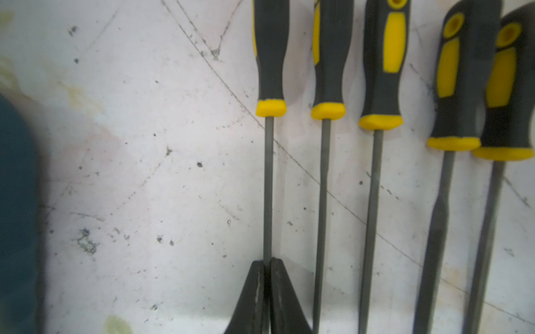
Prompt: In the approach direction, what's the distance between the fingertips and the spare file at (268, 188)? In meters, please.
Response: About 0.015 m.

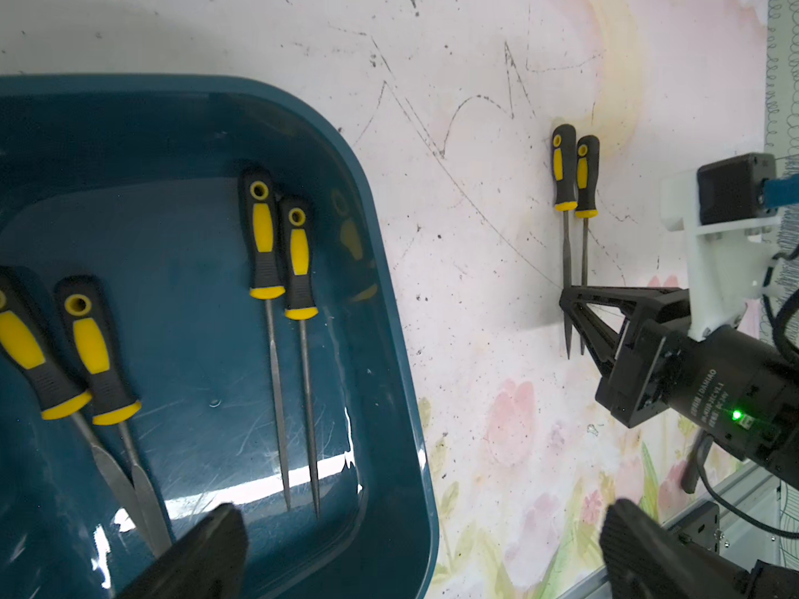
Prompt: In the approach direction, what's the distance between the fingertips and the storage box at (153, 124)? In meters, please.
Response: About 0.099 m.

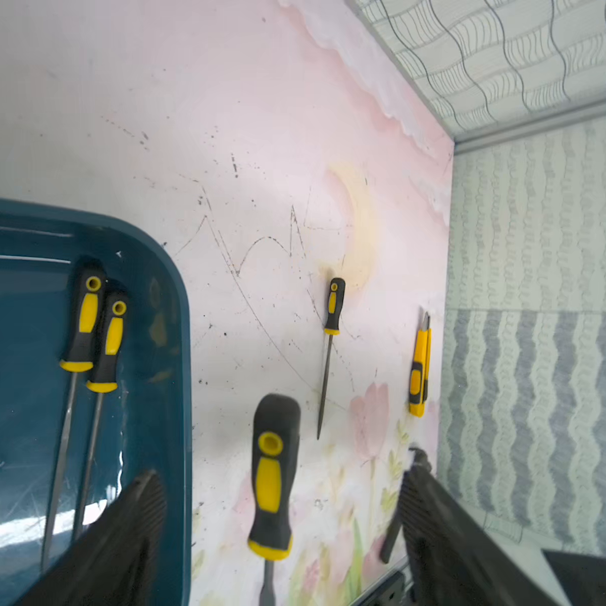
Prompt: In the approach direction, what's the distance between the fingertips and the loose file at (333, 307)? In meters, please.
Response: About 0.279 m.

